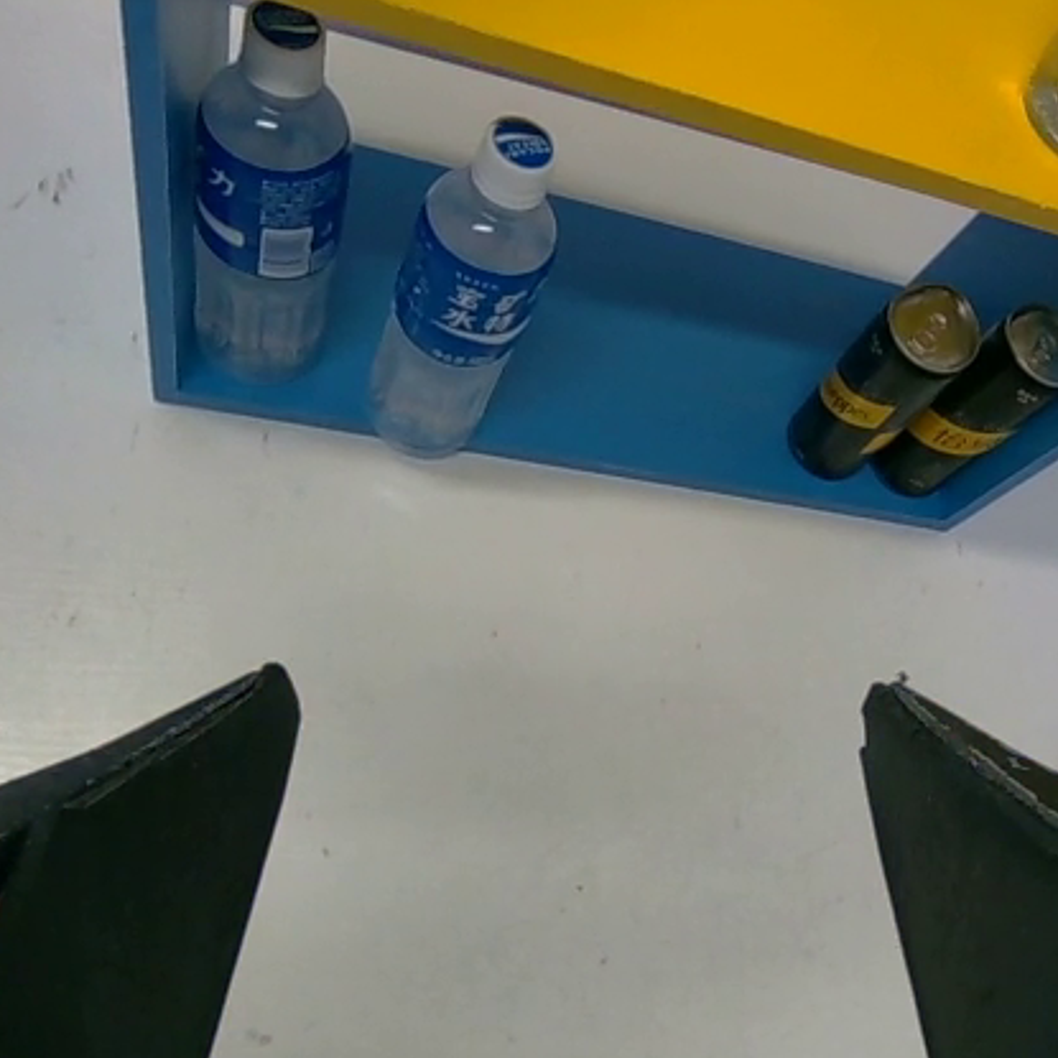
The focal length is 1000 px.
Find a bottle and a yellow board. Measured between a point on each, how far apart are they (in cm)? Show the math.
Bottle: pixel (271, 128), depth ≈ 39.3 cm
Yellow board: pixel (883, 72), depth ≈ 39.7 cm
Gap across the image ≈ 24.5 cm
Depth gap = 39.7 - 39.3 = 0.4 cm
Total distance = sqrt(gap across the image^2 + depth gap^2) = sqrt(24.5^2 + 0.4^2) = 24.5 cm
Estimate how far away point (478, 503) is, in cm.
57.1
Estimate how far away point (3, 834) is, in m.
0.09
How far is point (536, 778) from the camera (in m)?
0.53
